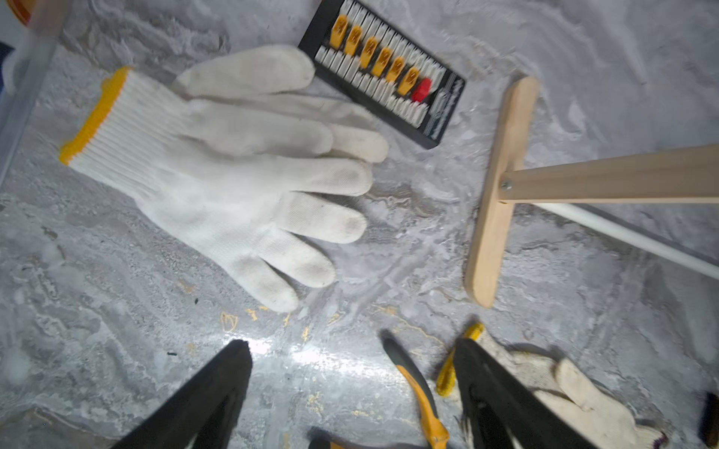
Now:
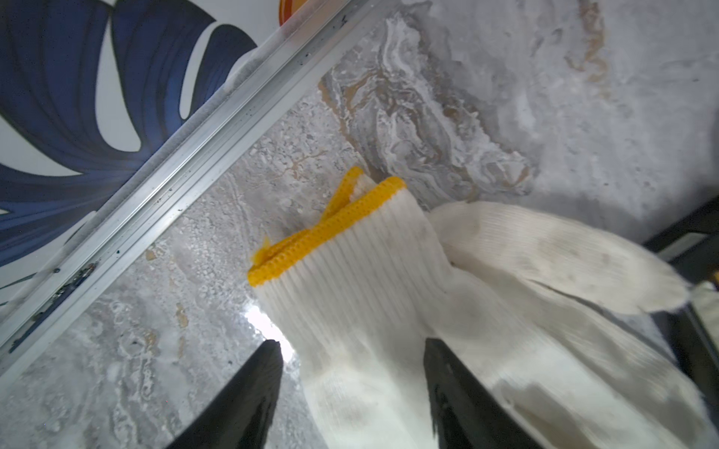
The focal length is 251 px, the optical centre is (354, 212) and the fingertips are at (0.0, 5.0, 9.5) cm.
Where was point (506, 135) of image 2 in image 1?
[198, 23]
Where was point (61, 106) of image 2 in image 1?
out of view
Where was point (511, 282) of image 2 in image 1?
[239, 100]
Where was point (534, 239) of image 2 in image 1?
[235, 69]
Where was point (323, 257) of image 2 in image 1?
[106, 131]
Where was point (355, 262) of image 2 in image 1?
[126, 124]
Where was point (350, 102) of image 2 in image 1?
[88, 45]
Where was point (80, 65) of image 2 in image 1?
out of view
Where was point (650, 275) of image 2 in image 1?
[297, 57]
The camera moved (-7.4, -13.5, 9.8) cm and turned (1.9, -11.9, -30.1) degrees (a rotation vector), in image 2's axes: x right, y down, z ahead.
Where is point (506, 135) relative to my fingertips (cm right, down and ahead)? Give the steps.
In image 1: (198, 23)
Lens distortion: small
With the camera's turn undone = (198, 23) rotated by (-1.9, 11.9, 30.1) degrees = (363, 11)
Shift in x = 363 − 506 = -143 px
Pixels from centre = 363 − 354 = 9 px
Depth = (focal length × move right − pixels from centre × move ahead) / shift = (251 × (-7.4) − 9 × 9.8) / (-143) = (-1857.4 − 88.2) / (-143) = -1945.6 / (-143) = 13.6 cm
Right of the camera ≈ 8.2 cm
Down from the camera ≈ -3.9 cm
Offset = (right, down, depth) − fingertips = (8.2, -3.9, 13.6) − (0.0, 5.0, 9.5) = (8.2, -8.9, 4.1) cm
Between the fingers? no
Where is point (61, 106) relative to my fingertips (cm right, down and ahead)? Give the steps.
In image 1: out of view, so can't triangulate
Estimated depth ≈ 10.8 cm
Right of the camera ≈ -12.6 cm
Down from the camera ≈ -4.3 cm
Offset = (right, down, depth) − fingertips = (-12.6, -4.3, 10.8) − (0.0, 5.0, 9.5) = (-12.6, -9.3, 1.3) cm
Between the fingers? no
